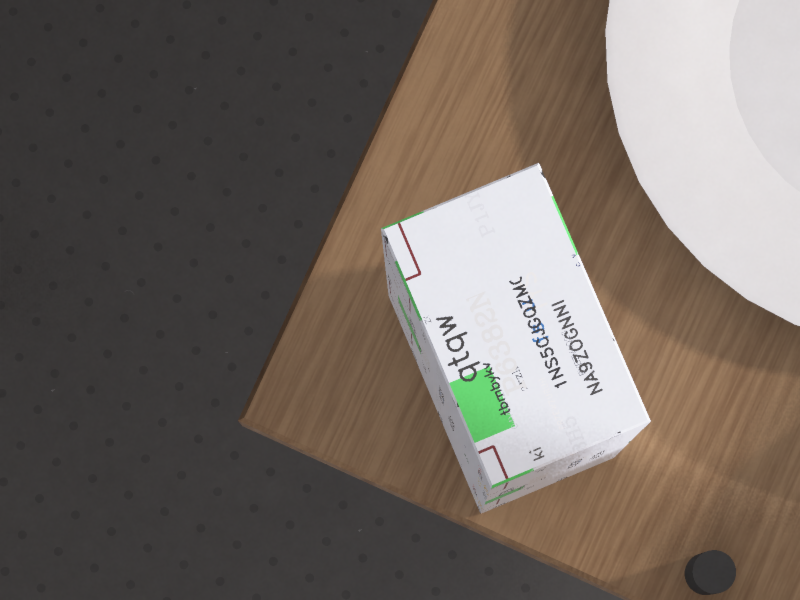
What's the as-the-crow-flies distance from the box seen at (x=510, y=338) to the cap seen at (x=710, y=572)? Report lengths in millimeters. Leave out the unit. 172
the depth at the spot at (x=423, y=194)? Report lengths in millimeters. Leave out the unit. 1012
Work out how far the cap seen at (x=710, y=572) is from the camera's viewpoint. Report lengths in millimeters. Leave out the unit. 961
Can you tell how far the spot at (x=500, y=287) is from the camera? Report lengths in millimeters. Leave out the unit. 838
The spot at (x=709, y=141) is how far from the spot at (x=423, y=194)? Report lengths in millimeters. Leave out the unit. 113
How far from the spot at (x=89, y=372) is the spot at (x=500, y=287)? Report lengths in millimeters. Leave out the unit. 983
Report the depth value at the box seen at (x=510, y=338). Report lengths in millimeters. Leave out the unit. 836
